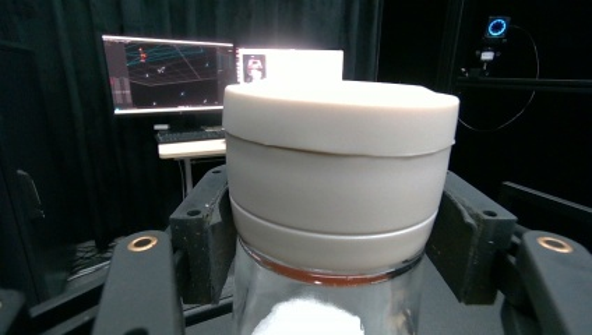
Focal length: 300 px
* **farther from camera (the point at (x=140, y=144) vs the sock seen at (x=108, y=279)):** no sock in view
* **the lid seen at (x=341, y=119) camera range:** 0.05 meters
